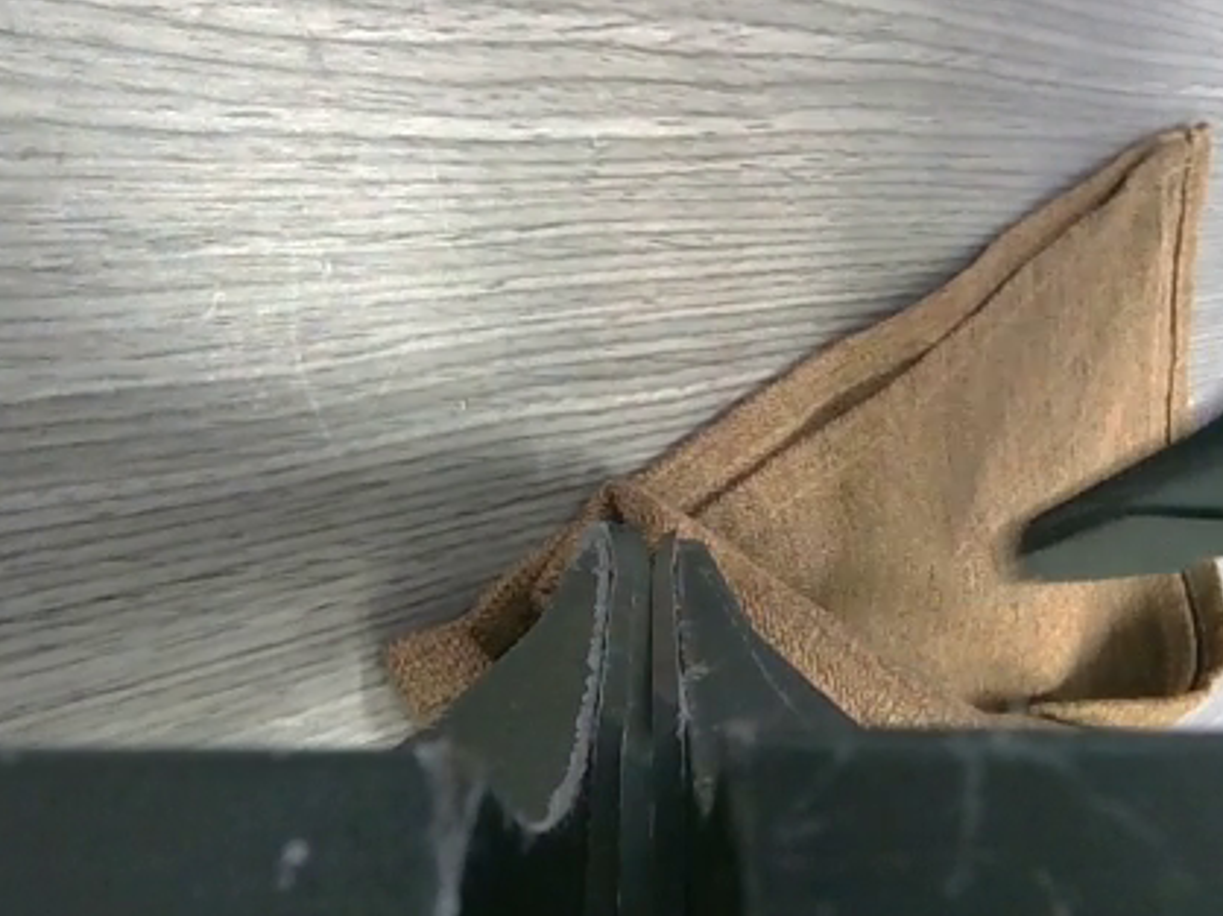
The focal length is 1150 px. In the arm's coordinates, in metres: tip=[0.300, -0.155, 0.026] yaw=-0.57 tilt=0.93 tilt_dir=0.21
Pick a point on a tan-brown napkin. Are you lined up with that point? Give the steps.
Tan-brown napkin: at (861, 490)
Where the gripper would land, going straight down: (565, 523)
Error right in the image ≈ 0.066 m
Error up in the image ≈ -0.010 m (measured parallel to the ground, though from here the point appears above the landing spot)
Image right, in the arm's axes = (cos(yaw), sin(yaw)) = (cos(-0.57), sin(-0.57)) = (0.842, -0.540)
Image up, in the arm's axes = (-sin(yaw), cos(yaw)) = (0.540, 0.842)
Move = error right × image right + error up × image up = 0.066 × (0.842, -0.540) + (-0.010) × (0.540, 0.842) = (0.050, -0.044) m
Goal = tip + move = (0.300, -0.155) + (0.050, -0.044) = (0.350, -0.199) m
Length of the move = √(0.050² + (-0.044)²) = 0.067 m
Lined up (within 0.02 m)? 0.067 ≥ 0.02, so no
